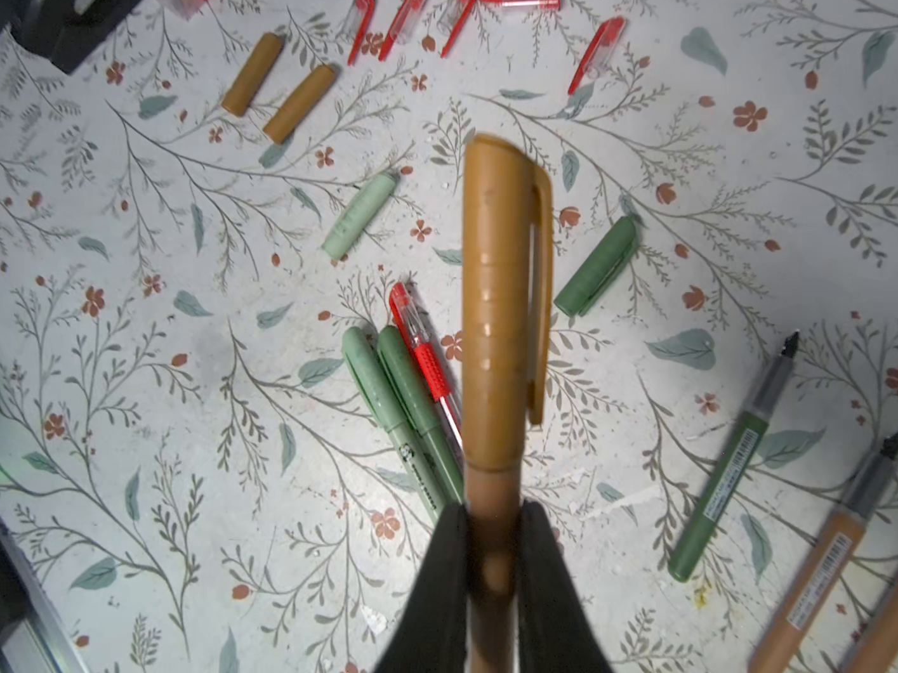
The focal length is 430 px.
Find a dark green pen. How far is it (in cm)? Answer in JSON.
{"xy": [752, 420], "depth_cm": 19.9}
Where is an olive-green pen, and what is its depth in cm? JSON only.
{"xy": [393, 351], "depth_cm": 23.3}
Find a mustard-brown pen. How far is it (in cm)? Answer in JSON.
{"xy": [841, 536], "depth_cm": 18.6}
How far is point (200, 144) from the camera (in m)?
0.30
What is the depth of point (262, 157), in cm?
28.5
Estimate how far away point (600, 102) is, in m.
0.25
